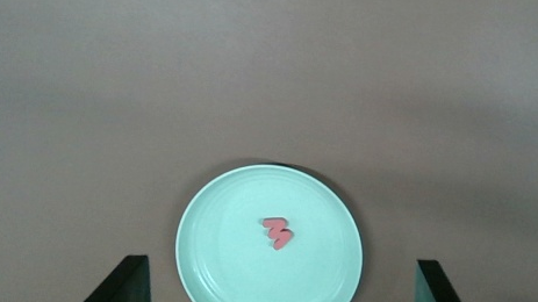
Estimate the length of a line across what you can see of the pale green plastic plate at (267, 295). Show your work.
True size ~ 19.9 cm
Opposite edges: (176, 253), (361, 253)
Size in pixels = 361 - 176 = 185 px
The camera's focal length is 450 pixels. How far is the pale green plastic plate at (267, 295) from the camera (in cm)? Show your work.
Distance from the camera = focal length * true size / size in pixels = 450 * 19.9 / 185 = 48.4 cm
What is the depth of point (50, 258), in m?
0.52
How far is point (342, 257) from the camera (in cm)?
49.0
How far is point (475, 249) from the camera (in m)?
0.49
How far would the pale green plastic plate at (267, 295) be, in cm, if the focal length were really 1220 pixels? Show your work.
Distance from the camera = focal length * true size / size in pixels = 1220 * 19.9 / 185 = 131.2 cm
